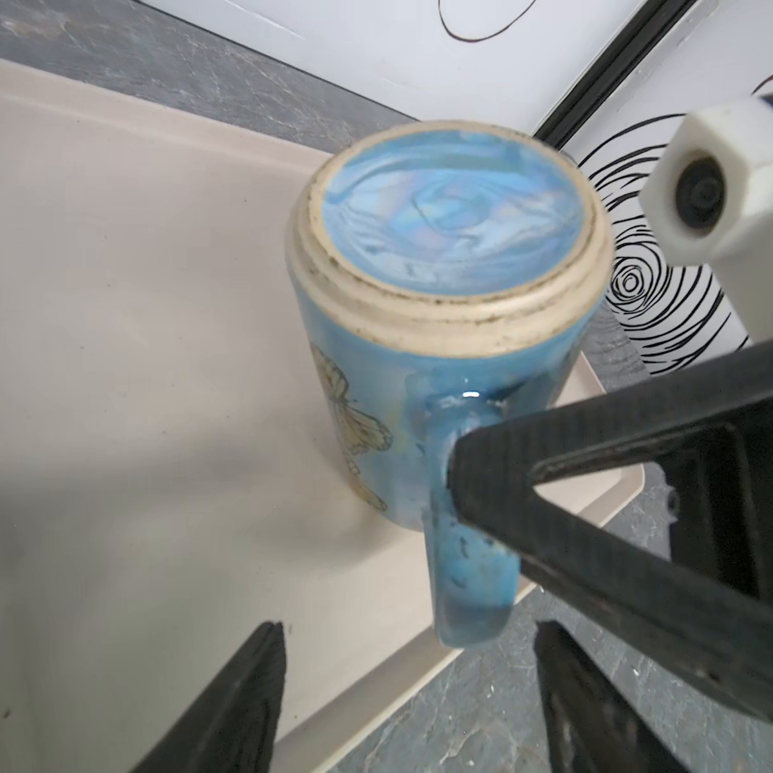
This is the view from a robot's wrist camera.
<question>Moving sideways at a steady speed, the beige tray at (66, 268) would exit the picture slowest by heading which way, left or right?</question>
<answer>right</answer>
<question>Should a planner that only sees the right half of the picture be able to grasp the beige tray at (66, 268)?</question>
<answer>no</answer>
